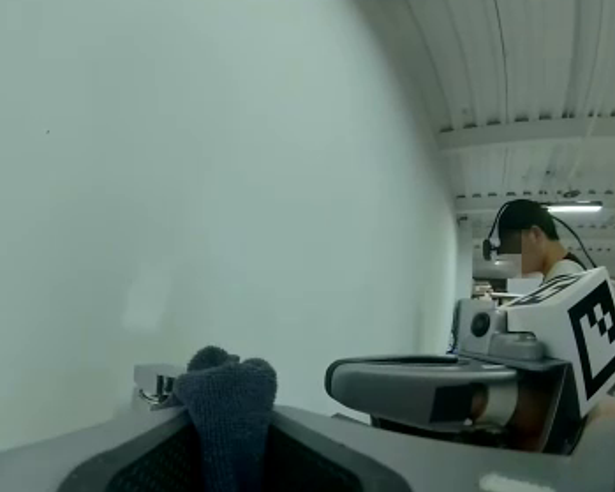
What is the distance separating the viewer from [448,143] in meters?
2.980

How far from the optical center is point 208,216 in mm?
323

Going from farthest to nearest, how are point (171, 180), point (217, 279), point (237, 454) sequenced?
1. point (217, 279)
2. point (171, 180)
3. point (237, 454)

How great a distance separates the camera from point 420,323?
1.672 m

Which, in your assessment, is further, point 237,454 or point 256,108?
point 256,108

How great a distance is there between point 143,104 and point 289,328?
403mm

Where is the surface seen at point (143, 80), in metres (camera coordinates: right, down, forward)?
(-0.174, -0.203, 0.249)

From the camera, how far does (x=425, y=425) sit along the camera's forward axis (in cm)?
12.0

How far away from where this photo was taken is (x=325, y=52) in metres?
0.693

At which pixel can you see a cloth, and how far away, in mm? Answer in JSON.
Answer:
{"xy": [229, 439], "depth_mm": 75}

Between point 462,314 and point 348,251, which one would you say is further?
point 462,314

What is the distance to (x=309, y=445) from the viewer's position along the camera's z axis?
72mm

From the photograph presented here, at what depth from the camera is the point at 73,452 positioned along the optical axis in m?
0.038

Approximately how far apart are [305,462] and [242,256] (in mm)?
318

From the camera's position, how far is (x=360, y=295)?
76.0 cm

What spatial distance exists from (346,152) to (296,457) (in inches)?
28.57

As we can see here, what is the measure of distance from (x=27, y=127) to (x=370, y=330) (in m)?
0.916

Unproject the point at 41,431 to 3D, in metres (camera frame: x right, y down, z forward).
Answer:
(-0.231, 0.170, 0.125)
